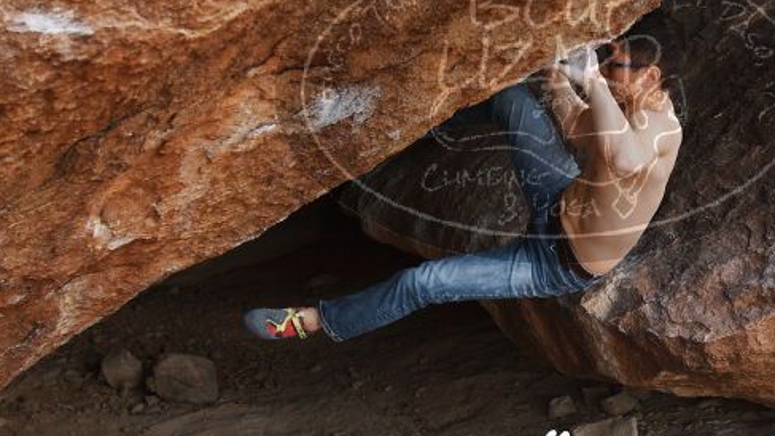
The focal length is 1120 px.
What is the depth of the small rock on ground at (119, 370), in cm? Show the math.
Edges: (123, 348), (123, 393)
Actual span ≈ 19.9 cm
Apparent span = 393 − 348 = 45 px
Distance from the camera = focal length × actual span / apparent span = 1120 × 19.9 / 45 = 495.3 cm
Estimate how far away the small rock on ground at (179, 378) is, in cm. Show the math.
Edges: (147, 381), (219, 381)
Actual span ≈ 32.0 cm
Apparent span = 219 − 147 = 72 px
Distance from the camera = focal length × actual span / apparent span = 1120 × 32.0 / 72 = 497.8 cm
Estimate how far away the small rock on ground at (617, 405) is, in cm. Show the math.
Edges: (602, 410), (637, 398)
Actual span ≈ 16.2 cm
Apparent span = √((637 − 602)² + (410 − 398)²) = 37 px
Distance from the camera = focal length × actual span / apparent span = 1120 × 16.2 / 37 = 490.4 cm
